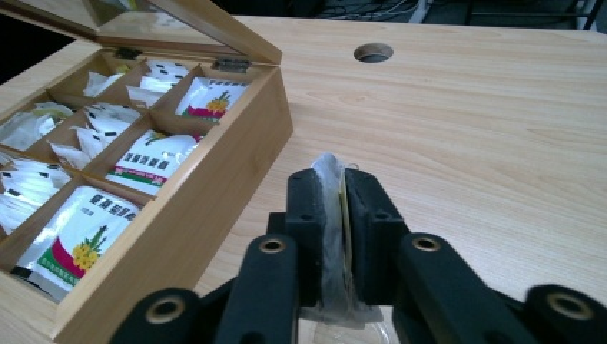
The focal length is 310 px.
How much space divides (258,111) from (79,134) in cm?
15.0

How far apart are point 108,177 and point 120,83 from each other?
115mm

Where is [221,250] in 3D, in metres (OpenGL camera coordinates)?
(-0.064, -0.061, -0.242)

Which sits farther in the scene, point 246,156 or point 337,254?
point 246,156

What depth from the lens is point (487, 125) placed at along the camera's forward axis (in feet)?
0.938

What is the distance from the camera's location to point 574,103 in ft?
0.944

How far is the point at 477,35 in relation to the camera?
1.279ft

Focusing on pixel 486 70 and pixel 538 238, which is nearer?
pixel 538 238

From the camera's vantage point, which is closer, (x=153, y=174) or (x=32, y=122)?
(x=153, y=174)

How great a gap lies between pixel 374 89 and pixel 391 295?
301mm

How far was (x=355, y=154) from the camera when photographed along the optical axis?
28.7cm

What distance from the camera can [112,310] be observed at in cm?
16.4

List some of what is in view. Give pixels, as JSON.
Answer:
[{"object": "clear tea sachet", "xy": [334, 237]}]

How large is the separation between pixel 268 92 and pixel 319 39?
0.224 meters

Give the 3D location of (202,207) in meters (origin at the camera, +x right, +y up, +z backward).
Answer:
(-0.069, -0.024, -0.213)

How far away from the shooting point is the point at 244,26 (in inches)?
8.58

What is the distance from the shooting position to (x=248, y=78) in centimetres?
27.0

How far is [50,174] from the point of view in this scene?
0.214 metres
